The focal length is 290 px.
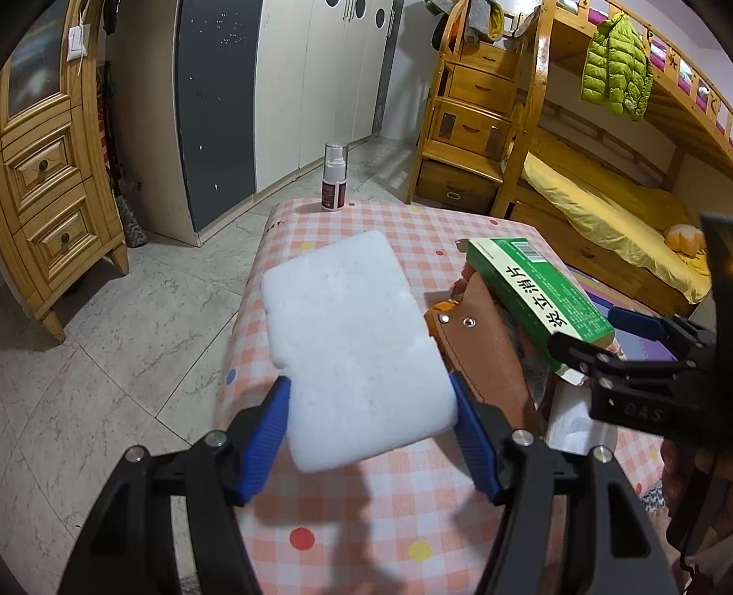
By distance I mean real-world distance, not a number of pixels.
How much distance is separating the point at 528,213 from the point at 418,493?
1.381m

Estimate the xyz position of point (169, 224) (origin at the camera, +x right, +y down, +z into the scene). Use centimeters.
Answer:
(-77.2, -29.4, 94.3)

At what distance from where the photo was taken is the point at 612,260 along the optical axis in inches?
44.09

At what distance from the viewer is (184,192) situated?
2.686 ft

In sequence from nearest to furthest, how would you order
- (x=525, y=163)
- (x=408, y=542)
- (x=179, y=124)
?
1. (x=408, y=542)
2. (x=179, y=124)
3. (x=525, y=163)

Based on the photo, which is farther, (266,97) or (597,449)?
(266,97)

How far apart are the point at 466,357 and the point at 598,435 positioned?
153mm

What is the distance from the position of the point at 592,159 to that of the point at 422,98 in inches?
64.61

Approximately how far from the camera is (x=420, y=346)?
111 millimetres

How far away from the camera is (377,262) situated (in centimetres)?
13.3

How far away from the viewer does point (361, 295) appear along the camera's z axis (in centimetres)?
12.5

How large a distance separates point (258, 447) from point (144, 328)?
886 millimetres

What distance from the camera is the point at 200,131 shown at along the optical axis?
74.5 cm

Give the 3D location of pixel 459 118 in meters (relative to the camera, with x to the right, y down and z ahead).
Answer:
(0.504, -0.982, 1.335)

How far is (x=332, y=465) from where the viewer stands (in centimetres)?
9.5

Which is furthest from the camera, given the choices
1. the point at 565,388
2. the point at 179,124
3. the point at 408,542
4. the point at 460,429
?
the point at 179,124

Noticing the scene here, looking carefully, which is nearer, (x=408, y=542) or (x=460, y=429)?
(x=460, y=429)

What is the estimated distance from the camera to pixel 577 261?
1223mm

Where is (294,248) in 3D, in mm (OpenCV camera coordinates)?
(-83, -57, 329)

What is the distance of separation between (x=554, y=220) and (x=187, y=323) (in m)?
1.540

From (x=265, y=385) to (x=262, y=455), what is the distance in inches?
5.26

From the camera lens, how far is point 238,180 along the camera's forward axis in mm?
1050

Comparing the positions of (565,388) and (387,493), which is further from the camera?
(565,388)
